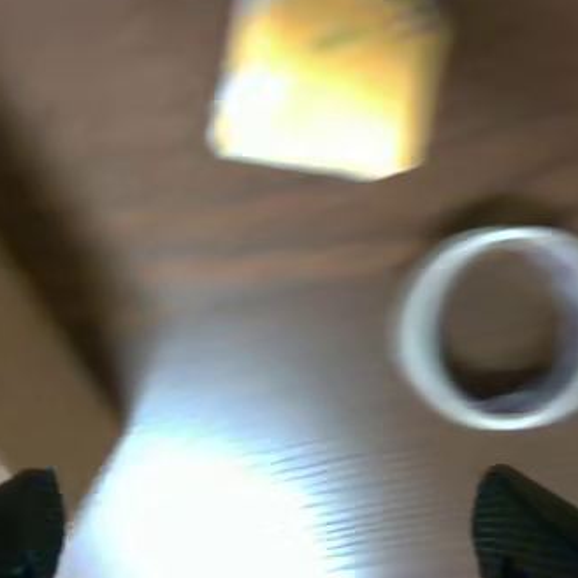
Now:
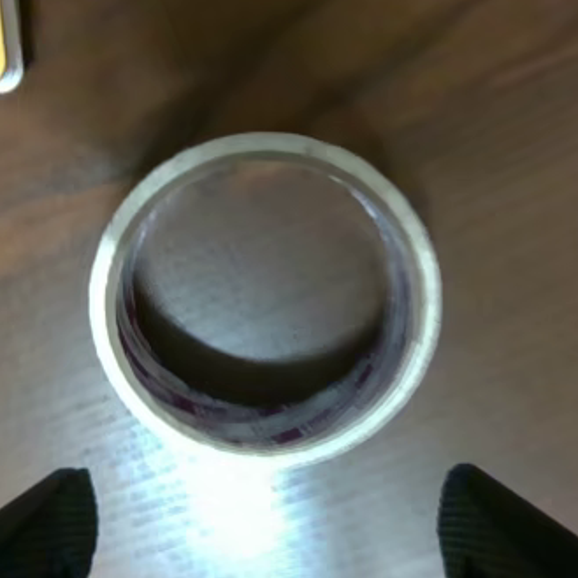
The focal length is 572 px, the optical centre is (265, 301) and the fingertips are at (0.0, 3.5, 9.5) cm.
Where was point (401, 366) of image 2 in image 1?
[573, 382]
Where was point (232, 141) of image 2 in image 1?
[509, 232]
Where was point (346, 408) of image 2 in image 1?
[533, 402]
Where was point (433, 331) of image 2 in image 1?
out of view
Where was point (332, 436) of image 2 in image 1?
[525, 414]
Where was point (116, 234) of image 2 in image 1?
[436, 280]
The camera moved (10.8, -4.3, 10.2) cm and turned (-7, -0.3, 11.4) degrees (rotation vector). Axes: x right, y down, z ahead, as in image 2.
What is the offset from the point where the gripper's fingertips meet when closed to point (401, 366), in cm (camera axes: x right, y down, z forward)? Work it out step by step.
Match in image 1: (573, 382)
Lens distortion: small
With the camera's turn undone = (573, 382) rotated by (7, 0.3, -11.4) degrees = (579, 250)
Shift in x = 579 - 401 = 178 px
Pixels from centre = 579 - 265 = 314 px
Depth = (focal length * move right - pixels from centre * move ahead) / shift = (572 * 10.8 - 314 * 10.2) / 178 = (6177.6 - 3202.8) / 178 = 2974.8 / 178 = 16.7 cm
Right of the camera = (x - centre x) * depth / focal length = (401 - 265) * 16.7 / 572 = 4.0 cm
Down from the camera = (y - centre y) * depth / focal length = (366 - 301) * 16.7 / 572 = 1.9 cm
Offset = (right, down, depth) - fingertips = (4.0, 1.9, 16.7) - (0.0, 3.5, 9.5) = (4.0, -1.6, 7.2) cm
Would closing now pinch that exact spot? no
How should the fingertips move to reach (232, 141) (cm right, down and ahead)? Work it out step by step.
Match in image 1: (509, 232)
Lens distortion: small
With the camera's turn undone = (509, 232) rotated by (7, 0.3, -11.4) degrees = (493, 111)
Shift in x = 493 - 232 = 261 px
Pixels from centre = 493 - 265 = 228 px
Depth = (focal length * move right - pixels from centre * move ahead) / shift = (572 * 10.8 - 228 * 10.2) / 261 = (6177.6 - 2325.6) / 261 = 3852 / 261 = 14.8 cm
Right of the camera = (x - centre x) * depth / focal length = (232 - 265) * 14.8 / 572 = -0.9 cm
Down from the camera = (y - centre y) * depth / focal length = (141 - 301) * 14.8 / 572 = -4.1 cm
Offset = (right, down, depth) - fingertips = (-0.9, -4.1, 14.8) - (0.0, 3.5, 9.5) = (-0.9, -7.6, 5.3) cm
Would closing now pinch that exact spot? no
